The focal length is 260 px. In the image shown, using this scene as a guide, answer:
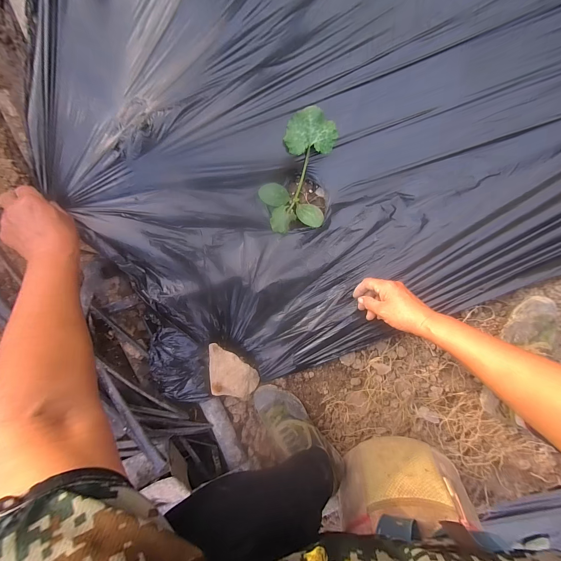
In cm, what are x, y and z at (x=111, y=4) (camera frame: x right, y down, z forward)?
(-24.9, -40.7, 38.6)

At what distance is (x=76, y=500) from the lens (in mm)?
161

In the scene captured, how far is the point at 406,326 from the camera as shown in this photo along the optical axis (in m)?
0.383

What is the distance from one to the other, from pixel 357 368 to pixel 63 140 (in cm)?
64.2

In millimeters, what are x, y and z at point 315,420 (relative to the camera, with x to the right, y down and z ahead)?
(76, 302, 566)

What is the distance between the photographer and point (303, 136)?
45.8cm

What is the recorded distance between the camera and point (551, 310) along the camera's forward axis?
0.472 m

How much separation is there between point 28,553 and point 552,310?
2.346ft

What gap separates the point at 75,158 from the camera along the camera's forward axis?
41.2cm

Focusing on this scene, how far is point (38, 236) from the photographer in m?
0.336

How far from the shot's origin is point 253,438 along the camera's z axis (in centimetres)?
60.2

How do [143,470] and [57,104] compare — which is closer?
[57,104]

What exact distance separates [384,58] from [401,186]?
0.712ft

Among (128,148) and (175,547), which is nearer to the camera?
(175,547)

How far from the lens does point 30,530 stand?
0.147m

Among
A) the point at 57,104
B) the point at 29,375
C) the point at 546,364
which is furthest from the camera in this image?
the point at 57,104

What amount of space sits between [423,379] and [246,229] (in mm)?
464

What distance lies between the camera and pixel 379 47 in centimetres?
44.4

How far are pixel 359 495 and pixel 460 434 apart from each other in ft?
0.878

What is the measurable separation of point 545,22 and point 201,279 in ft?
2.420

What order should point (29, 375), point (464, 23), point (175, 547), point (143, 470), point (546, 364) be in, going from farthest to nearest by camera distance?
1. point (143, 470)
2. point (464, 23)
3. point (546, 364)
4. point (29, 375)
5. point (175, 547)

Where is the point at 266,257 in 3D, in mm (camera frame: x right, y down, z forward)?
(-26, -43, 506)

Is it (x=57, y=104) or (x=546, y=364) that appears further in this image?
(x=57, y=104)
